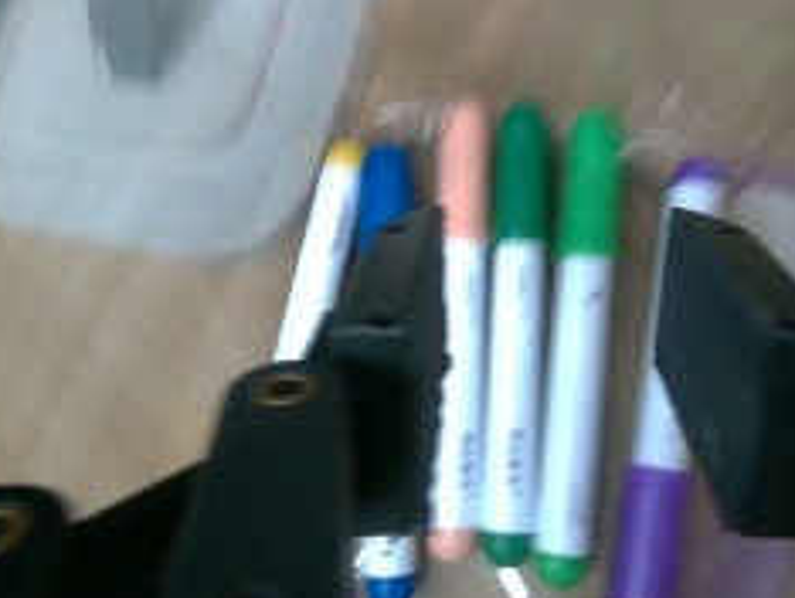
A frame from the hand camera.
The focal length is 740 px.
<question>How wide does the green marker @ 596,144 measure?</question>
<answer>1.6 cm</answer>
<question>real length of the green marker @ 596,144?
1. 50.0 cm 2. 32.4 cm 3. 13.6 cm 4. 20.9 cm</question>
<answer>3.</answer>
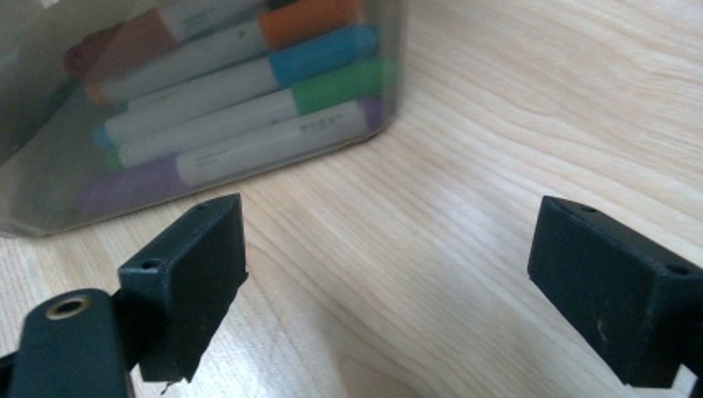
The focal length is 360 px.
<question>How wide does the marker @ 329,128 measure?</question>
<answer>1.6 cm</answer>
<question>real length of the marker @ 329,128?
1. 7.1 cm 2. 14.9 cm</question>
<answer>2.</answer>
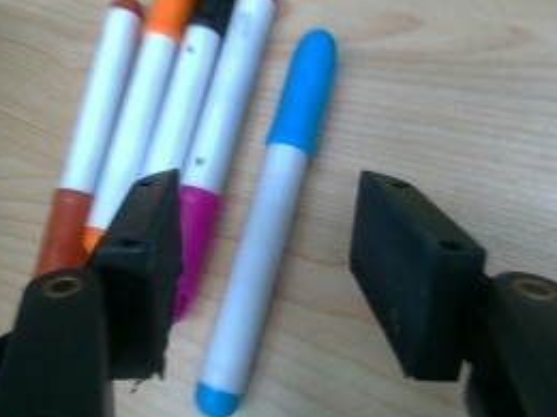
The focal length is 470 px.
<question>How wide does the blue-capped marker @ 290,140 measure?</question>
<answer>1.3 cm</answer>
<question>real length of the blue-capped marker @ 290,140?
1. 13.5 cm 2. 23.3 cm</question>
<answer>1.</answer>
